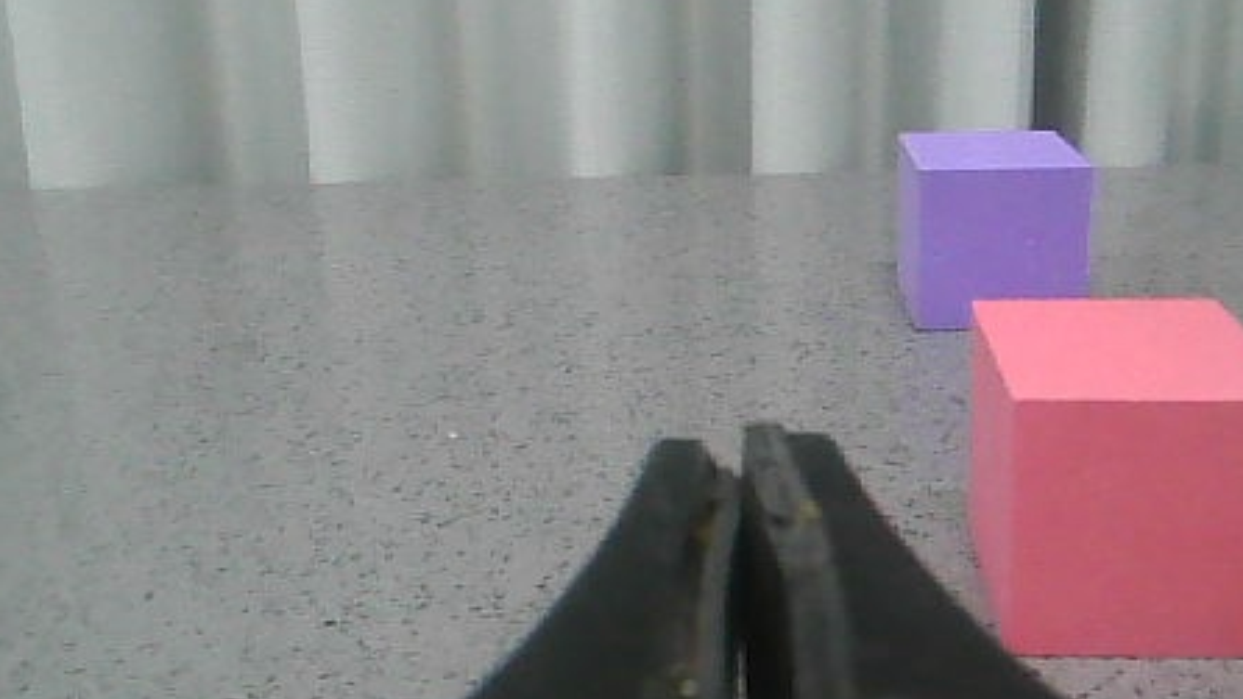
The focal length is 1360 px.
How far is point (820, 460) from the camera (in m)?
0.12
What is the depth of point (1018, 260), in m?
0.48
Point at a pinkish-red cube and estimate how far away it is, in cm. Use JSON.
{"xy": [1138, 424], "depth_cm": 28.1}
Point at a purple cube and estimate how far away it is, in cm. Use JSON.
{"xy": [996, 201], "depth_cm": 47.6}
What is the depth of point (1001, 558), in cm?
30.0
